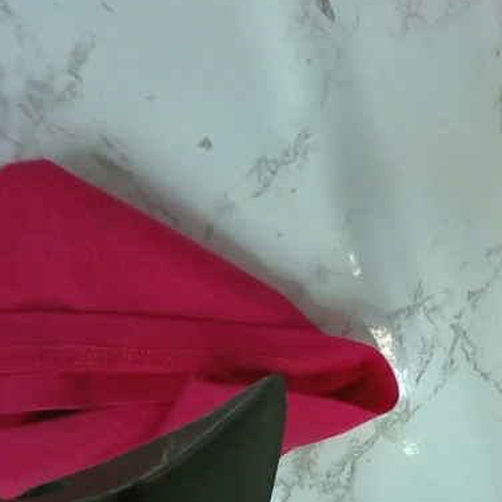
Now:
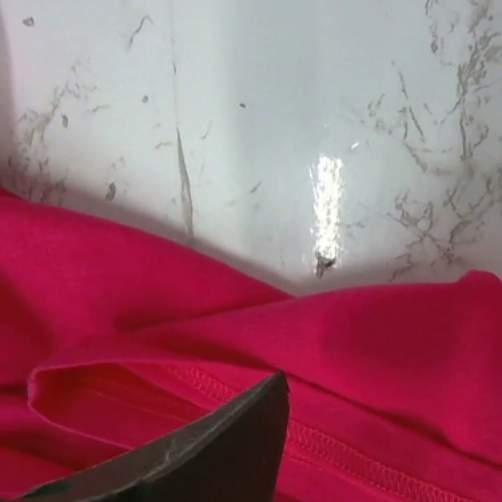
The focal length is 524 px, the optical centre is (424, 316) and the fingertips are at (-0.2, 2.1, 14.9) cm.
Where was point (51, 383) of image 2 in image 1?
out of view
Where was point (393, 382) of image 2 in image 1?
out of view
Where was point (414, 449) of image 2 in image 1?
[44, 324]
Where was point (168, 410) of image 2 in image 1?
out of view
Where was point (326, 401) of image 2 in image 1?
out of view
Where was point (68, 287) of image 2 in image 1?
out of view
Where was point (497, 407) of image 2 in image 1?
[94, 263]
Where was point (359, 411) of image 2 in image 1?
out of view
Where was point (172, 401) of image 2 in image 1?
out of view
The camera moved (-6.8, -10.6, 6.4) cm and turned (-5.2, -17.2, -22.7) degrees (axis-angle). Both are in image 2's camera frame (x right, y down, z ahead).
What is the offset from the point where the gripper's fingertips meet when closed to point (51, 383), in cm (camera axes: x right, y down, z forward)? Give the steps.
In image 1: out of view, so can't triangulate
Estimated depth ≈ 17.0 cm
Right of the camera ≈ -12.3 cm
Down from the camera ≈ 2.2 cm
From the fingertips = (right, down, depth) - fingertips = (-12.3, 2.2, 17.0) - (-0.2, 2.1, 14.9) = (-12.1, 0.1, 2.1) cm
Between the fingers? no
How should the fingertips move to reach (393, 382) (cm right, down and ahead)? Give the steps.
In image 1: out of view, so can't triangulate
Estimated depth ≈ 17.0 cm
Right of the camera = (x - centre x) * depth / focal length = (393 - 424) * 17.0 / 524 = -1.0 cm
Down from the camera = (y - centre y) * depth / focal length = (382 - 316) * 17.0 / 524 = 2.1 cm
From the fingertips = (right, down, depth) - fingertips = (-1.0, 2.1, 17.0) - (-0.2, 2.1, 14.9) = (-0.8, 0.0, 2.1) cm
Between the fingers? maybe
